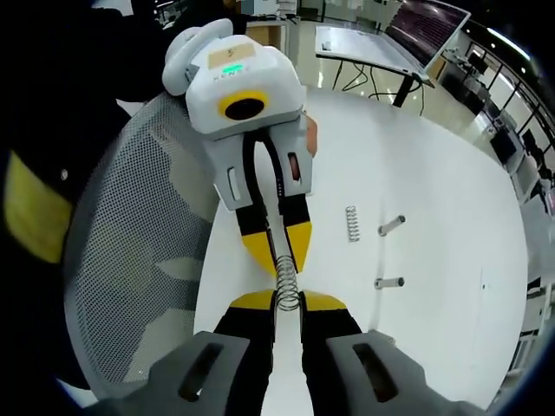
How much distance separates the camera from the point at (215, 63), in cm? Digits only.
7
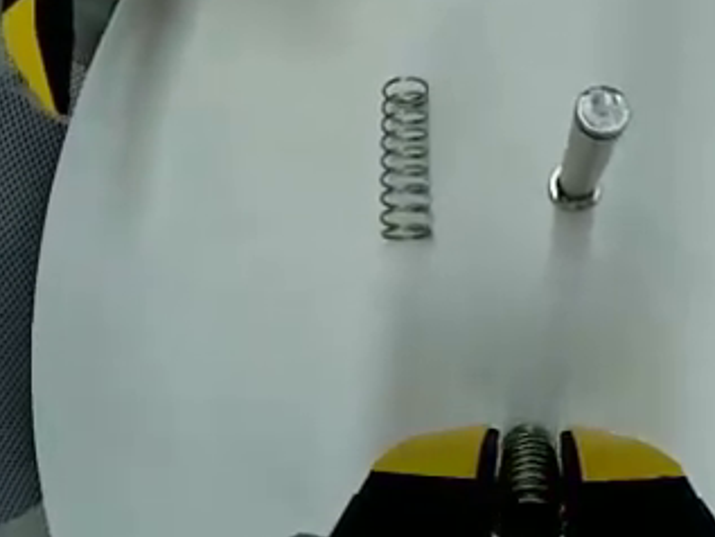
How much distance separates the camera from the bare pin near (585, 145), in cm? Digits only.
9
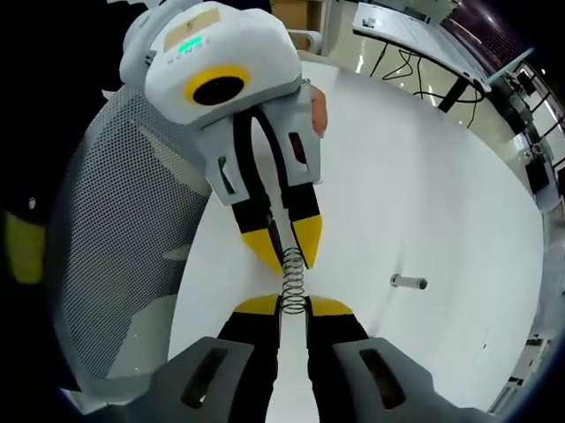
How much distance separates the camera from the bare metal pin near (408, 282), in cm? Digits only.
16
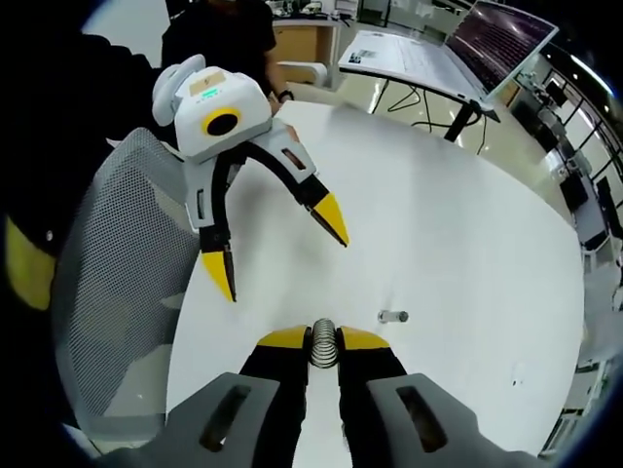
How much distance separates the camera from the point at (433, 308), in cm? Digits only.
23
